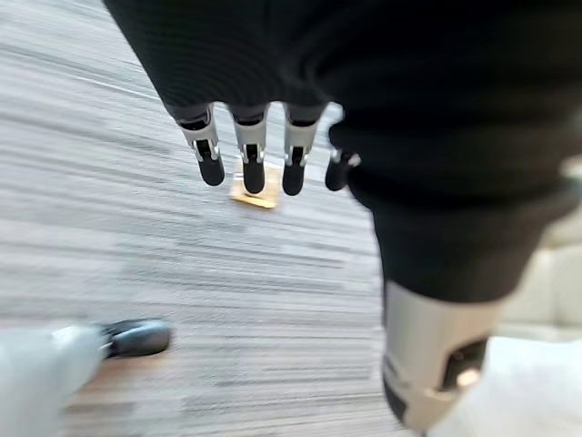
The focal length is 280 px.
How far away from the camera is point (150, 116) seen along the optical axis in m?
0.601

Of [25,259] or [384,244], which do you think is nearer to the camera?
[384,244]

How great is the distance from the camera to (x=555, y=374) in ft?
1.936

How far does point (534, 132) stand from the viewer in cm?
4.5

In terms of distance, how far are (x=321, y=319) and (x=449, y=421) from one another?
415mm

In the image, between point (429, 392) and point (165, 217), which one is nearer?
point (429, 392)

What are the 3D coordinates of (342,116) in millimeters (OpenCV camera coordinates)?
(10, -27, 64)

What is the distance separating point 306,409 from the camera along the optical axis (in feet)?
2.186

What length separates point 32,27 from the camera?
54.4 cm

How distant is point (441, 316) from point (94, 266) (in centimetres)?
62.6

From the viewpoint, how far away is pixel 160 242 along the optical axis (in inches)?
22.83

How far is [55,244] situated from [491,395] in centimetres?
95.7

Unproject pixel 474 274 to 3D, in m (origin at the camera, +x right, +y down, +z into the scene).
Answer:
(0.031, 0.007, 0.050)

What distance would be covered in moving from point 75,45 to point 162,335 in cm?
60.0

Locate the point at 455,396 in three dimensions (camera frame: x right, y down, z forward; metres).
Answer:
(0.037, 0.037, 0.067)

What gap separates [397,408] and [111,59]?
2.530 feet

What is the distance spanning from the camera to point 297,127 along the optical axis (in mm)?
135

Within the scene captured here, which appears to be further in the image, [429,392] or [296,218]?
[296,218]

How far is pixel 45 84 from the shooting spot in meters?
0.541

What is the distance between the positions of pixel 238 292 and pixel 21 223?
40.3 centimetres

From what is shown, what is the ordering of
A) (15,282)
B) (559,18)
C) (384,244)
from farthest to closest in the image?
1. (15,282)
2. (384,244)
3. (559,18)

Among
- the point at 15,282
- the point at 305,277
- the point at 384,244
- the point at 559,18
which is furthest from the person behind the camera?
the point at 305,277

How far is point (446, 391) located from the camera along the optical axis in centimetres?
6.4
